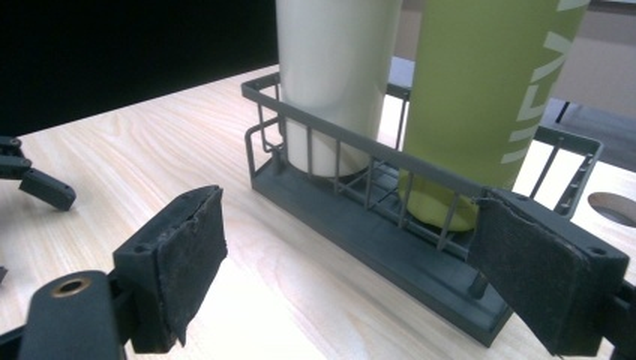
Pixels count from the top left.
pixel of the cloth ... Cloth not visible
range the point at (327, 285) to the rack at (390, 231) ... 6cm
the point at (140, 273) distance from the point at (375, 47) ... 18cm
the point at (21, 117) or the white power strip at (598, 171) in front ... No white power strip visible
